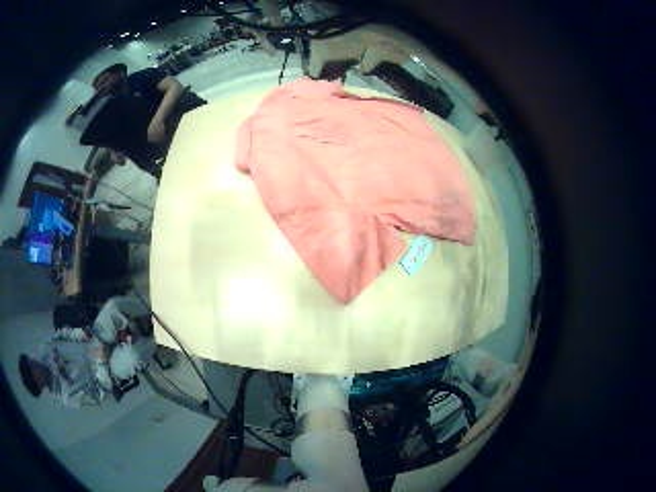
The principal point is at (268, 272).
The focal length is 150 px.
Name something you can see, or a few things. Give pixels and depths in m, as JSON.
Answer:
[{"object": "whole garment", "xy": [359, 175], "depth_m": 0.222}]

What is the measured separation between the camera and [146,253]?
4.404ft

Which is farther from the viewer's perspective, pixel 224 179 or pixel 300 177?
pixel 224 179

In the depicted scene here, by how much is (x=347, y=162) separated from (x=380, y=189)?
0.078 meters

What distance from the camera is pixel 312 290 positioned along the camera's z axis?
0.846ft

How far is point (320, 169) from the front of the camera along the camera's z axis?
234mm

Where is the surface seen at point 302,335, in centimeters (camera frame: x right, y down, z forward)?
(6.2, 11.3, 26.1)

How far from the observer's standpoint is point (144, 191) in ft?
4.479

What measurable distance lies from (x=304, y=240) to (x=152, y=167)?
1.270 meters

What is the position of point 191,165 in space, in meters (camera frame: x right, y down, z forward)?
(-0.195, -0.276, 0.314)

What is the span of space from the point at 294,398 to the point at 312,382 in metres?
0.097

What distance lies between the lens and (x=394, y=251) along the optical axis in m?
0.209

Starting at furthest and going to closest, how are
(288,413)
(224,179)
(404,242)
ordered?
(288,413) > (224,179) > (404,242)

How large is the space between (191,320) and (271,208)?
0.941ft

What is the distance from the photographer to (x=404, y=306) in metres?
0.220

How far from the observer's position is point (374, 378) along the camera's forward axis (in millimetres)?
273

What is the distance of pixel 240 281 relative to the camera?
11.21 inches

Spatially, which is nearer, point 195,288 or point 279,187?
point 279,187
